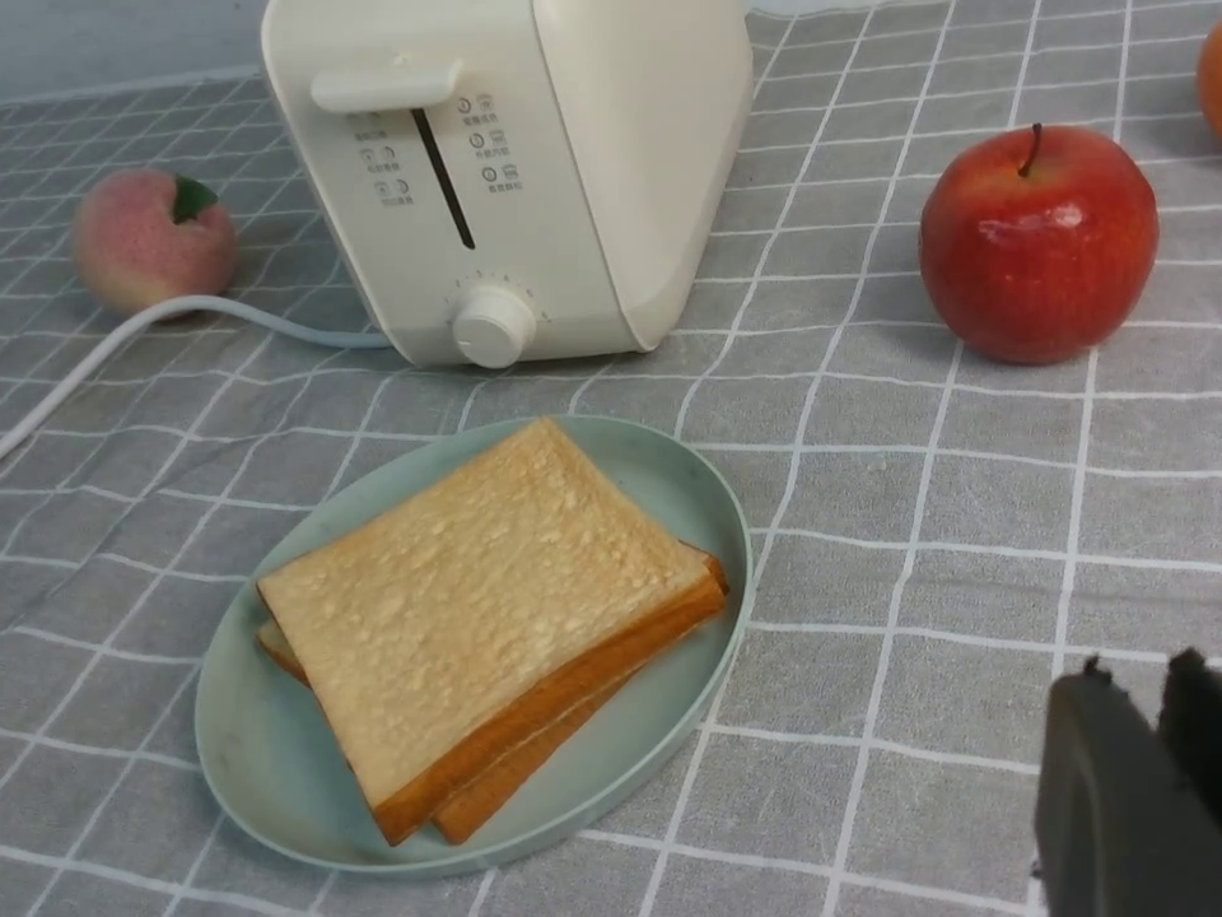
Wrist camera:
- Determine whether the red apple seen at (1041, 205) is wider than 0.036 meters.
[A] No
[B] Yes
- B
